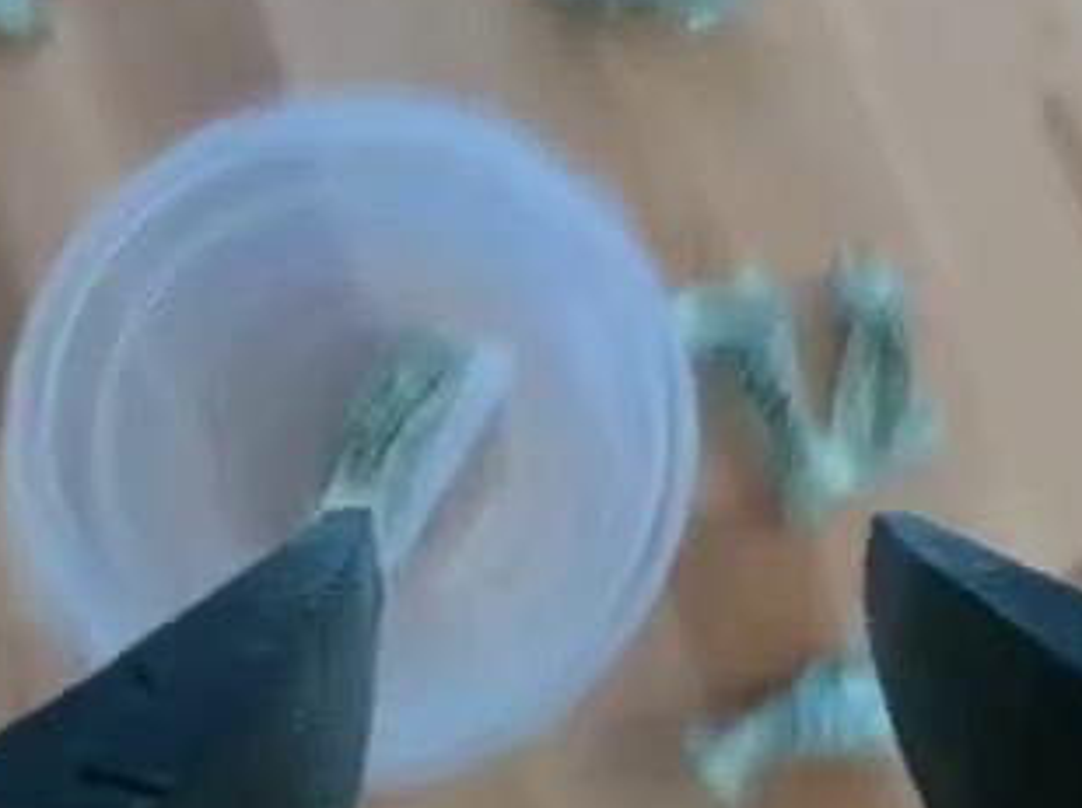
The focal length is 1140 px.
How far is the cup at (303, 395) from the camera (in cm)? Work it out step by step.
Actual size ≈ 10.8 cm
Endpoints: (46, 276), (669, 564)
Size in the image = √((669 - 46)² + (564 - 276)²) = 686 px
Depth = focal length · actual size / size in the image = 1140 · 10.8 / 686 = 17.9 cm
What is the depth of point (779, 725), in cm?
25.7
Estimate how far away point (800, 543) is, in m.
0.269
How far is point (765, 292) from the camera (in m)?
0.273
